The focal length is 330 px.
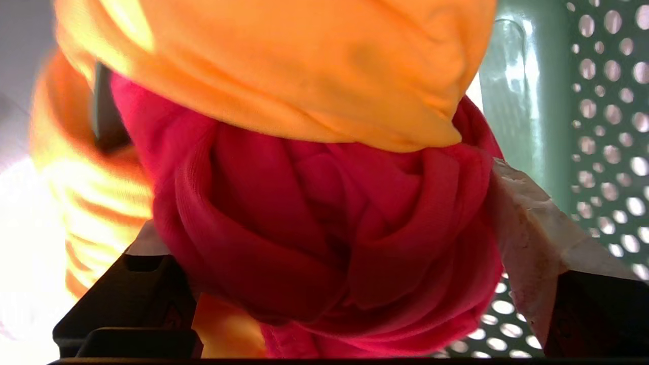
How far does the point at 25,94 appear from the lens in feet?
1.502
